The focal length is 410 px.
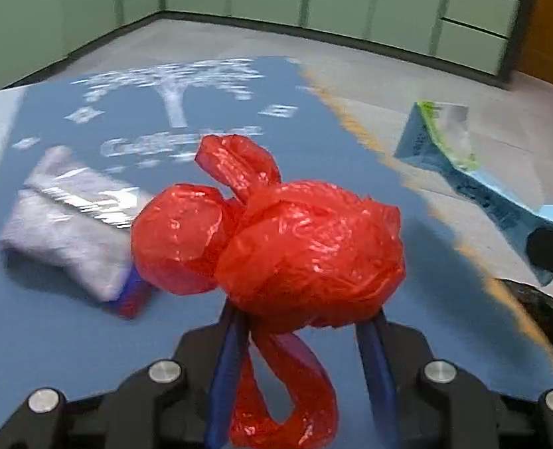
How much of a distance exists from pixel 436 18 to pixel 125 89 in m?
1.98

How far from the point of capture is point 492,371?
0.19m

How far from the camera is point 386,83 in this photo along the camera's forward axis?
1.76 metres

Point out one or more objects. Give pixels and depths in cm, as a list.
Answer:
- knotted red plastic bag (293, 254): 8.8 cm
- silver snack wrapper (74, 233): 20.4 cm

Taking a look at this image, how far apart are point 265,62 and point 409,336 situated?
445mm

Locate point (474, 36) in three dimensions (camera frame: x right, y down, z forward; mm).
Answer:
(1040, -986, 1810)

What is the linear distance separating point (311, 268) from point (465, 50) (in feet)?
7.41

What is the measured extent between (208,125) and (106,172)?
0.10 m

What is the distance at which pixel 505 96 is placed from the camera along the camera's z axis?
6.098ft

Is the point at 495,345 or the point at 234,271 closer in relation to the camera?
the point at 234,271

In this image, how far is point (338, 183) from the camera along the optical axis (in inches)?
12.12

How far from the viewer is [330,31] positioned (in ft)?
6.88

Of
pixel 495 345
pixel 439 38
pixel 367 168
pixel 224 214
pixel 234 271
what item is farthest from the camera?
pixel 439 38

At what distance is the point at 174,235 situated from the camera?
0.11 metres

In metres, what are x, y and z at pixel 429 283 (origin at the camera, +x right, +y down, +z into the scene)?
(0.094, 0.038, 0.240)

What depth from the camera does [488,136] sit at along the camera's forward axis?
1.49 m

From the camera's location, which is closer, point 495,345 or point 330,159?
point 495,345

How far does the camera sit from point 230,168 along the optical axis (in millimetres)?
126
